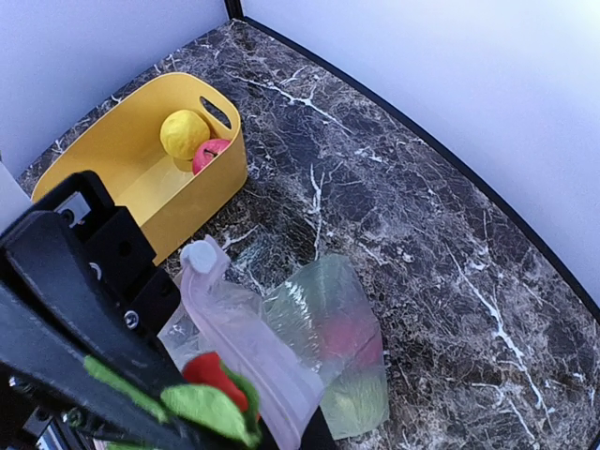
how far the spot at pixel (540, 268) from the spot at pixel (469, 312)
I need it in mm.
147mm

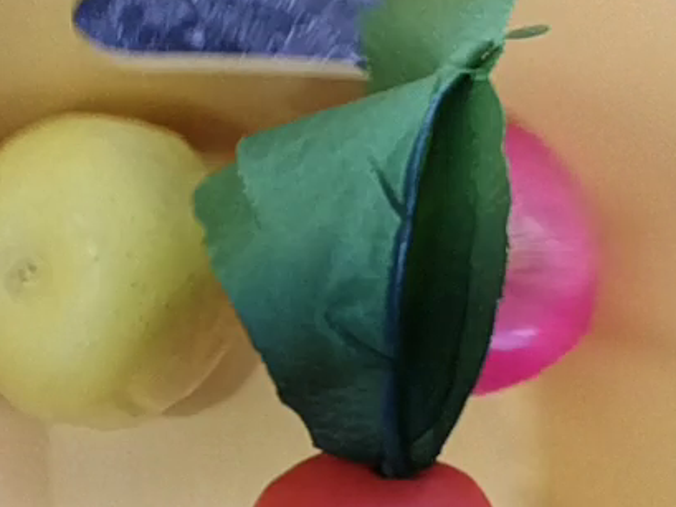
how far the spot at pixel (499, 185) from the spot at pixel (316, 278)
I need it in mm.
26mm

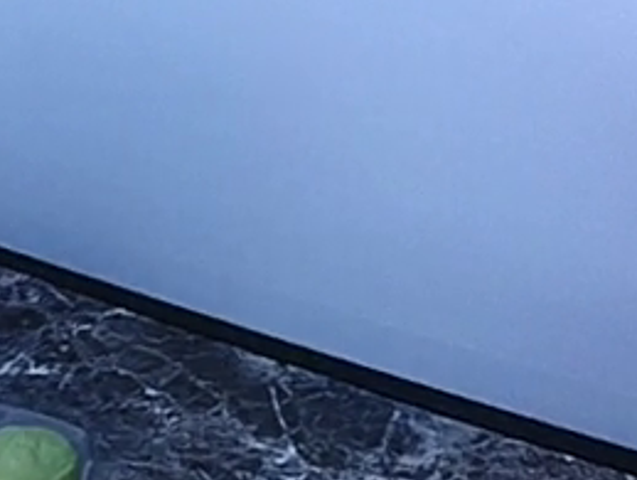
how far the spot at pixel (505, 3) from the spot at pixel (453, 193)
I need it in mm.
132mm

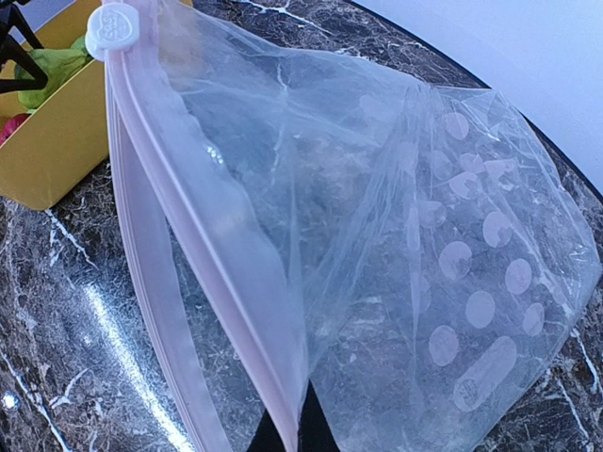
how far the spot at pixel (344, 310) from the spot at pixel (483, 427)
I need it in mm.
159mm

